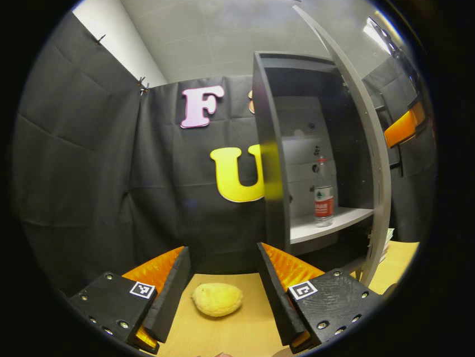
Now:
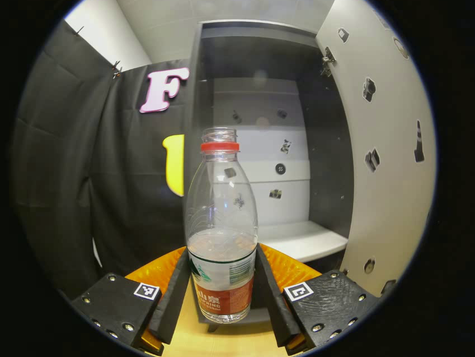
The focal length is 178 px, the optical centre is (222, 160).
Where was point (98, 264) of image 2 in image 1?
hidden
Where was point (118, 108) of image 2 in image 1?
[155, 123]
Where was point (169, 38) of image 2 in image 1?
[180, 54]
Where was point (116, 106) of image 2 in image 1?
[152, 121]
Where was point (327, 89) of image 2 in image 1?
[348, 105]
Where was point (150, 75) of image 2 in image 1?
[184, 92]
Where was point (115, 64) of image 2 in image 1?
[140, 79]
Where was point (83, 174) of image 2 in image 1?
[123, 188]
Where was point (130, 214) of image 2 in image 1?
[179, 222]
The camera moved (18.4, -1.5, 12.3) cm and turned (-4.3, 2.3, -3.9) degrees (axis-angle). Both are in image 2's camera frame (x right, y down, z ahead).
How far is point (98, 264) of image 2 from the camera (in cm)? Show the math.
Same point in image 1: hidden, so can't triangulate
Depth ≈ 74.5 cm
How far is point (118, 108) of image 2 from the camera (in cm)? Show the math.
Same point in image 1: (155, 123)
Lens distortion: too large to triangulate
Depth ≈ 96.3 cm
